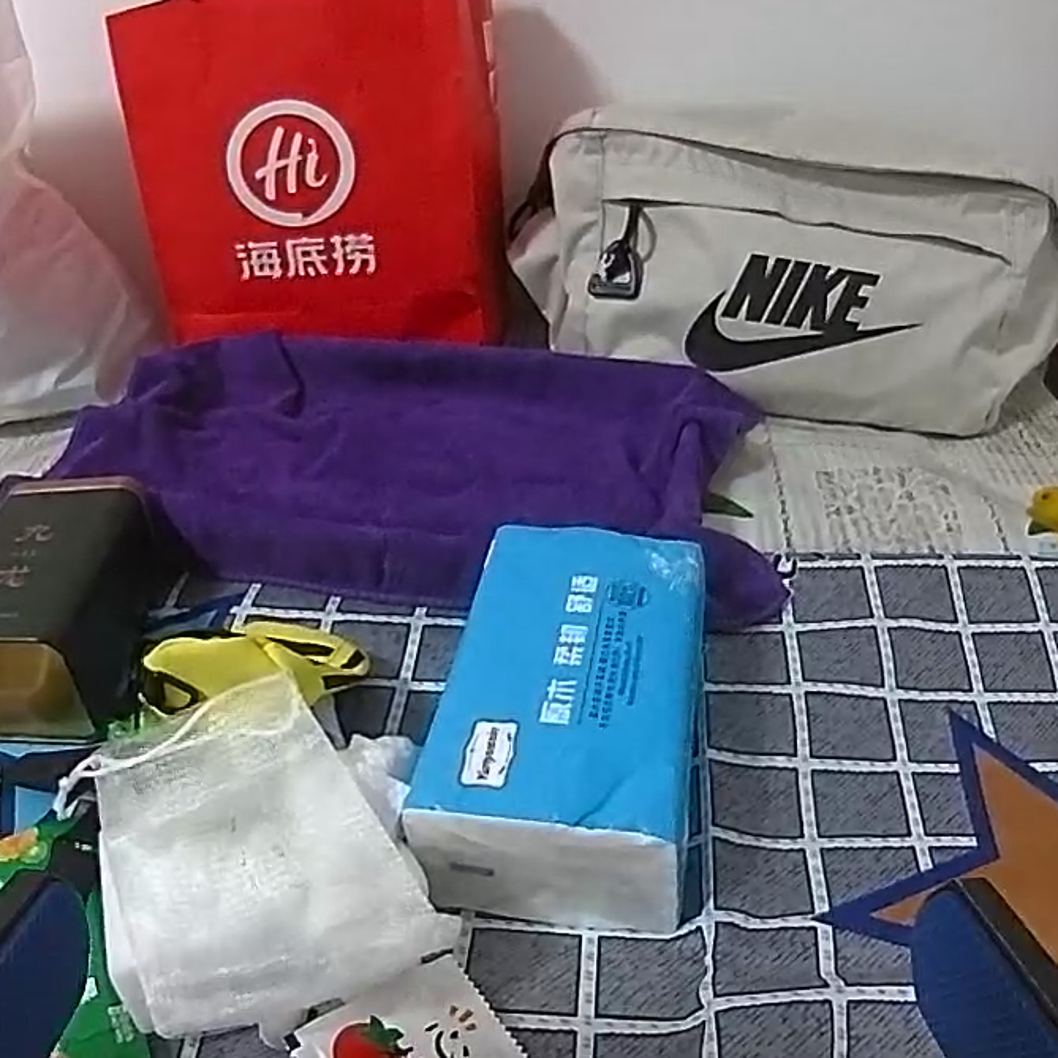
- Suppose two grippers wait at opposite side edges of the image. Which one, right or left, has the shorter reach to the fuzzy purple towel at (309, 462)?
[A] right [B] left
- B
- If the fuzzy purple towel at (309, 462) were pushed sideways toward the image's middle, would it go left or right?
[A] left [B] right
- B
